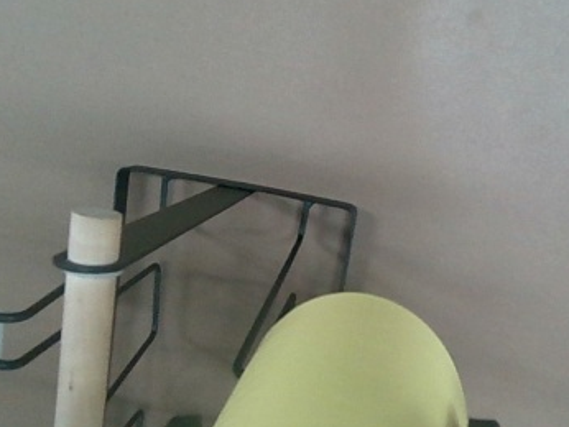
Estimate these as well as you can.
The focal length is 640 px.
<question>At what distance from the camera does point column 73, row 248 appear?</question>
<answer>0.186 m</answer>
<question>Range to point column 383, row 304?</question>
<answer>0.191 m</answer>
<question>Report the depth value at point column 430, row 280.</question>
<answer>0.346 m</answer>
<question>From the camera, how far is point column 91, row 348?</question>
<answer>0.194 m</answer>
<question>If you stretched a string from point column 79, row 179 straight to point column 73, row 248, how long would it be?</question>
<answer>0.201 m</answer>
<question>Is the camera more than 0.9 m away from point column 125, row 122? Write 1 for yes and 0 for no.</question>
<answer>0</answer>
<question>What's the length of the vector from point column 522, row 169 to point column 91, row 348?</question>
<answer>0.234 m</answer>
